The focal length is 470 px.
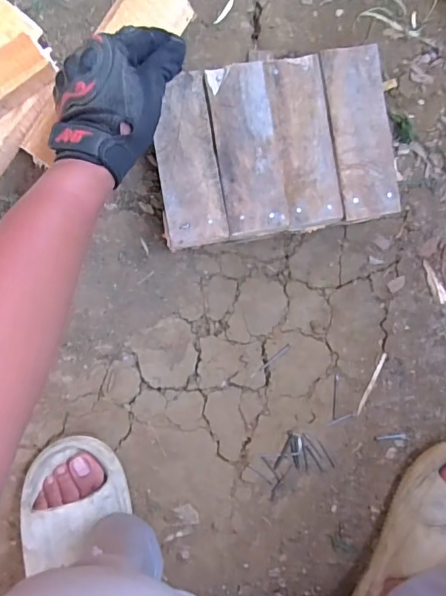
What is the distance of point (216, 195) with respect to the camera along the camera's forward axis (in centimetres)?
47.6

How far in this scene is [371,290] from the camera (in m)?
0.579

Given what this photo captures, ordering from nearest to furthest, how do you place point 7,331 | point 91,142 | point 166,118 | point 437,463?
point 7,331 → point 91,142 → point 166,118 → point 437,463

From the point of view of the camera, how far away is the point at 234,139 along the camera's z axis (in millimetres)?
480

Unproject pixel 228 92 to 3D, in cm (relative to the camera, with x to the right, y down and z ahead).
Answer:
(0.6, -20.8, 47.9)

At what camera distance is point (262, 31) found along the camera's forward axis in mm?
563

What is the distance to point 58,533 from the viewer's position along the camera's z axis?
0.509 metres

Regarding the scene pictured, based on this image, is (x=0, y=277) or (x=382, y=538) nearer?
(x=0, y=277)

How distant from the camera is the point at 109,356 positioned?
0.569m

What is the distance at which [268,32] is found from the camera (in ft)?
1.845

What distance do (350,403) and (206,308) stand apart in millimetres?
213

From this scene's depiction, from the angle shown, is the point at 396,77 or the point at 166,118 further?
the point at 396,77

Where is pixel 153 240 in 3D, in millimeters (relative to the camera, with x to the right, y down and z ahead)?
(-82, -68, 560)

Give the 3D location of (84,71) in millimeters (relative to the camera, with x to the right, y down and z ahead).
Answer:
(-113, -183, 383)

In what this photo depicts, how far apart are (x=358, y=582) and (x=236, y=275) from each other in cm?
41.6

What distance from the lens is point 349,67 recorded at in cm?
48.6

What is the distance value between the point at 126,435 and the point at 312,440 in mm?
229

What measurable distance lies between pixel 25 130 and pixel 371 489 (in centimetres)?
59.0

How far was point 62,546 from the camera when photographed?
1.659 feet

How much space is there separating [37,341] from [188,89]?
29.9 centimetres

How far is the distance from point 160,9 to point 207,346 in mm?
379

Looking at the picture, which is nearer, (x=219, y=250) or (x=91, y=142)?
(x=91, y=142)

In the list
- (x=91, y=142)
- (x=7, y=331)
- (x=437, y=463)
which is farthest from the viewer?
(x=437, y=463)
